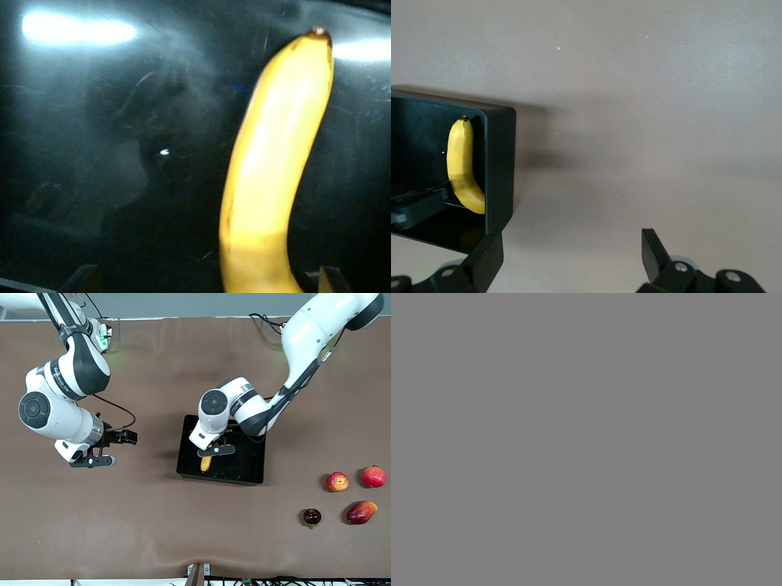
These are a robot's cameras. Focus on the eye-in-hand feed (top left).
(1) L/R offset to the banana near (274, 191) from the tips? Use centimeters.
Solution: Right by 3.0 cm.
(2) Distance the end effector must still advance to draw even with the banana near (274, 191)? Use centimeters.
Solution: 1.8 cm.
